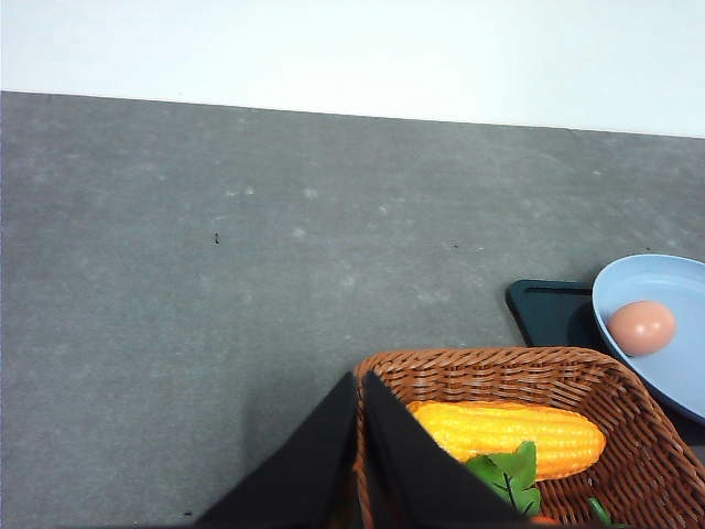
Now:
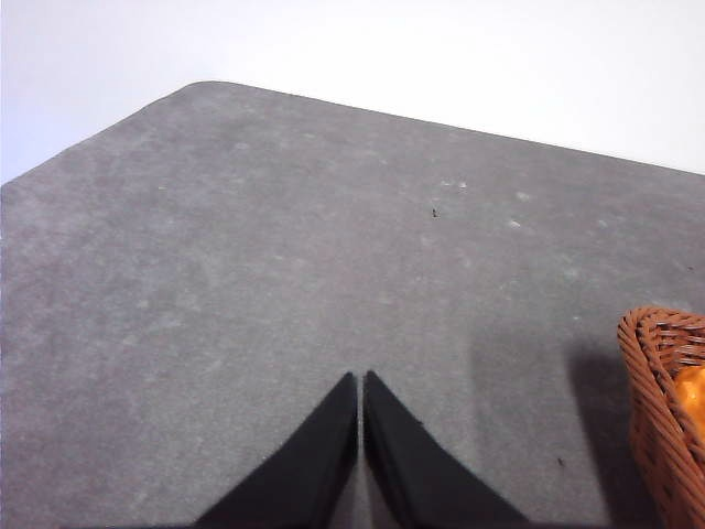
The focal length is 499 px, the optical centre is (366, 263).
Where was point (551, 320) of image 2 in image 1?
[324, 347]
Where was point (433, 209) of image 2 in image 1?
[215, 234]
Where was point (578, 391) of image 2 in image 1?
hidden
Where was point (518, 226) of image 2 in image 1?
[302, 235]
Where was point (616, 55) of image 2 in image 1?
[385, 21]
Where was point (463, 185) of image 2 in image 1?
[250, 192]
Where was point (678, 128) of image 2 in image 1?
[454, 84]
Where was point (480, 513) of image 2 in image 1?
on the gripper
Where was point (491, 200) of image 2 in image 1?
[278, 206]
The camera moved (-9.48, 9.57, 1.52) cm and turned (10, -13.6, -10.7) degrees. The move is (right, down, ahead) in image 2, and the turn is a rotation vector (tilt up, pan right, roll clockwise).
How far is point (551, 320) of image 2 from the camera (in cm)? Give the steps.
Match in image 1: (324, 347)
Lens distortion: small
Without the rotation = (324, 347) rotated by (-10, 13.6, 10.7) degrees = (419, 442)
Disparity in x = 419 - 551 = -132 px
Pixels from centre = 419 - 366 = 53 px
Depth = (focal length · move right - pixels from centre · move ahead) / disparity = (499 · (-9.48) - 53 · 1.52) / (-132) = (-4730.52 - 80.56) / (-132) = -4811.08 / (-132) = 36.4 cm
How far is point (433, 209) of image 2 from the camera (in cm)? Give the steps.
Match in image 1: (215, 234)
Lens distortion: small
Without the rotation = (215, 234) rotated by (-10, 13.6, 10.7) degrees = (337, 305)
Disparity in x = 337 - 433 = -96 px
Pixels from centre = 337 - 366 = -29 px
Depth = (focal length · move right - pixels from centre · move ahead) / disparity = (499 · (-9.48) - (-29) · 1.52) / (-96) = (-4730.52 - (-44.08)) / (-96) = -4686.44 / (-96) = 48.8 cm
